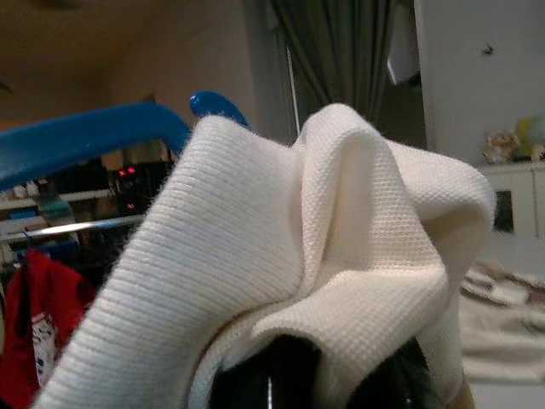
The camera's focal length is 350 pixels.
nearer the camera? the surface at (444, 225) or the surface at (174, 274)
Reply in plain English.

Should be the surface at (174, 274).

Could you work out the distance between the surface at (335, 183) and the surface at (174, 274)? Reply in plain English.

0.034 meters

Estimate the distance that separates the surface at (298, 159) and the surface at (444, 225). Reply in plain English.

approx 0.037 meters

